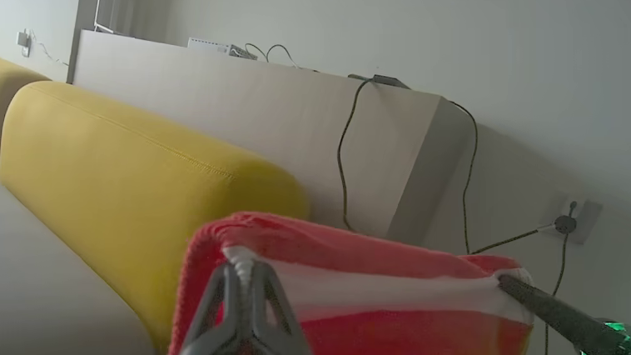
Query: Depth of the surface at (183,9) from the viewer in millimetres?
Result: roughly 1798 mm
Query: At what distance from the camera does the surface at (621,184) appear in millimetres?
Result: roughly 951 mm
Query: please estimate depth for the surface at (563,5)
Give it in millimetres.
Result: roughly 1044 mm
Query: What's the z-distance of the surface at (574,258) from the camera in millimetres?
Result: roughly 971 mm
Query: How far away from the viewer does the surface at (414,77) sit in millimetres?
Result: roughly 1210 mm
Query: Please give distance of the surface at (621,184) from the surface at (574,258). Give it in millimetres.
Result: roughly 178 mm
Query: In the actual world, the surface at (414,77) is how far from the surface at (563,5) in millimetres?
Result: roughly 353 mm
